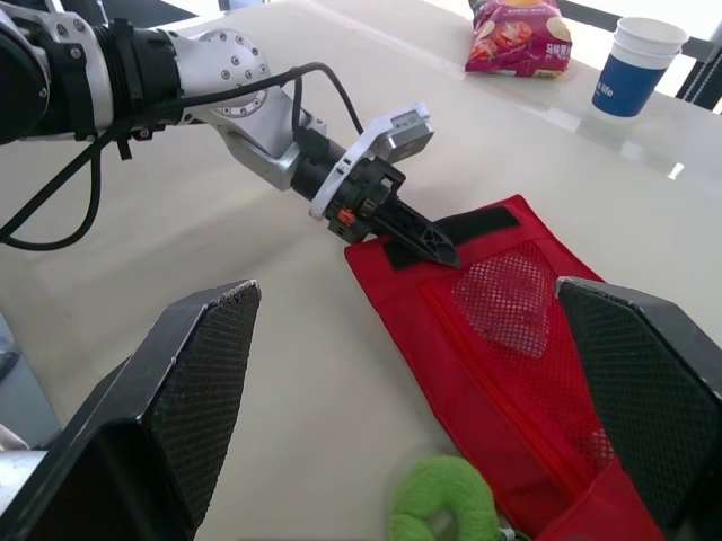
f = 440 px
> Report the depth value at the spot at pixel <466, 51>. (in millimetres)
679 millimetres
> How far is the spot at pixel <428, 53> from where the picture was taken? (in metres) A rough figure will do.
0.67 metres
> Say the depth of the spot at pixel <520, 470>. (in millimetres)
251 millimetres
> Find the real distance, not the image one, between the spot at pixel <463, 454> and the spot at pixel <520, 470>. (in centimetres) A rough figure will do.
3 centimetres
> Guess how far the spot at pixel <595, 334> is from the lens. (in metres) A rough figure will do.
0.09 metres
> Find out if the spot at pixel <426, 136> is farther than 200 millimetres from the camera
yes
